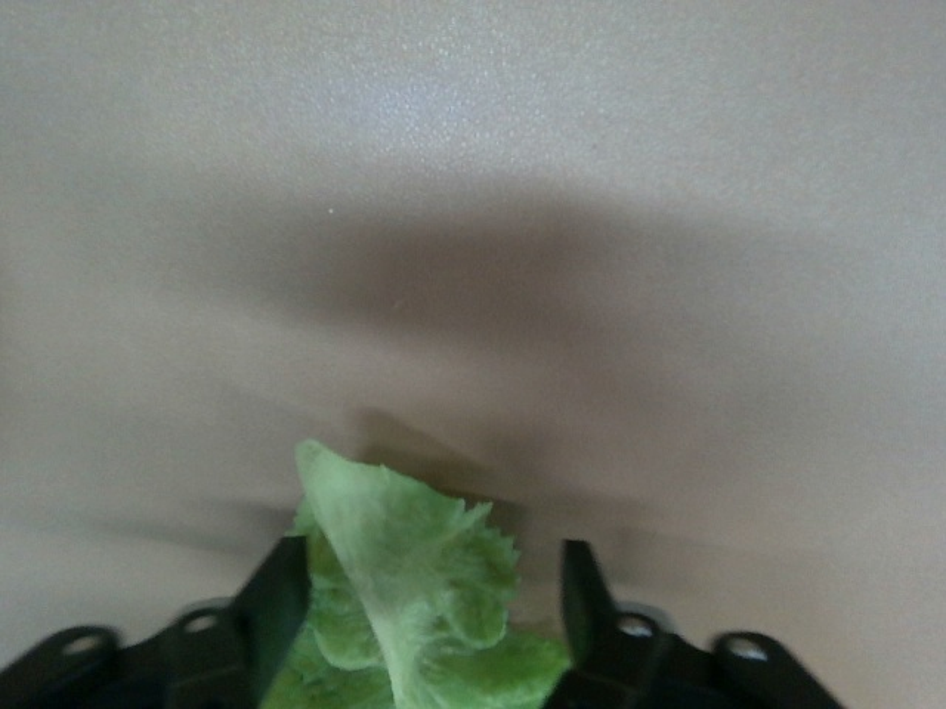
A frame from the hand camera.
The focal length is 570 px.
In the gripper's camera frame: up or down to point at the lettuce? down
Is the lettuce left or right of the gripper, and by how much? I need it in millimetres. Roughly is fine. left: 8
